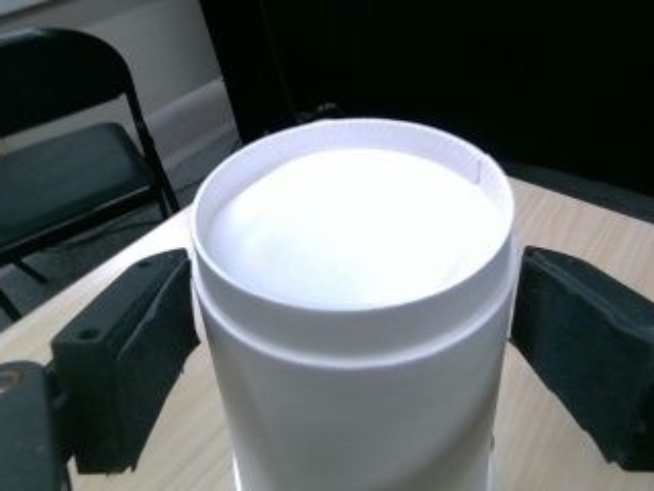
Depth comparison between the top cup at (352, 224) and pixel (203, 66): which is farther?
pixel (203, 66)
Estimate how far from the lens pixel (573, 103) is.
39.7 inches
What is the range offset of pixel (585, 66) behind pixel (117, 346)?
34.6 inches
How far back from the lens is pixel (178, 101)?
63.3 inches
